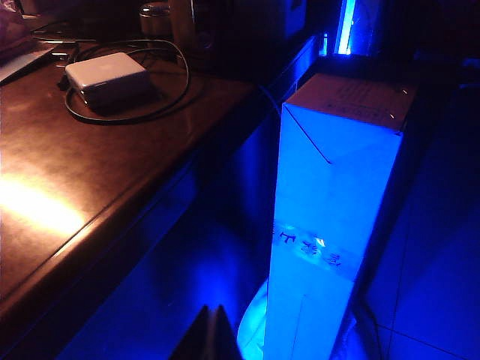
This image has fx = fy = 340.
The side-to-side move that centers the gripper on the tall blue-lit cardboard box at (x=337, y=217) is 10.8 cm to the right.
Measured along the approach axis, the fingertips are short of the tall blue-lit cardboard box at (x=337, y=217) by 24.2 cm.
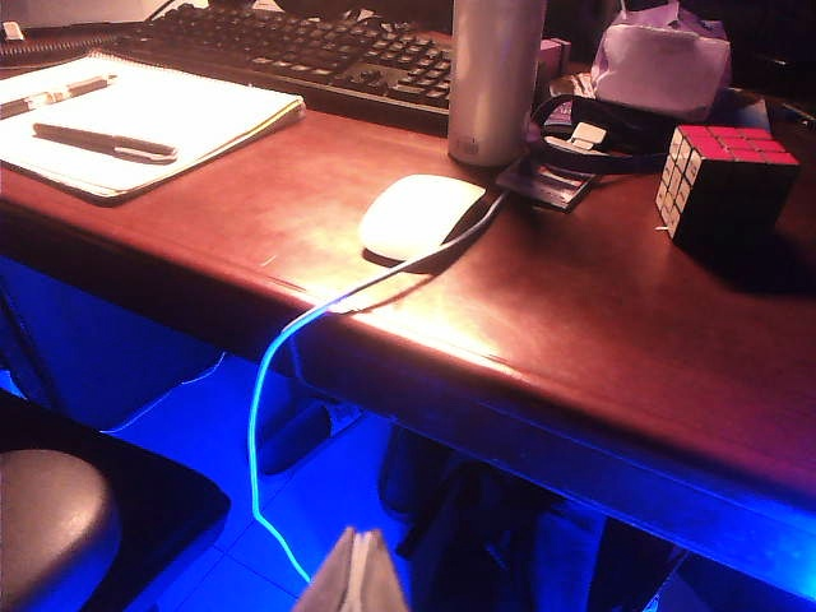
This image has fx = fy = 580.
The side-to-side move that centers the gripper on the white computer mouse is 0.7 cm to the right.
Measured along the approach axis, the fingertips are short of the white computer mouse by 28.7 cm.
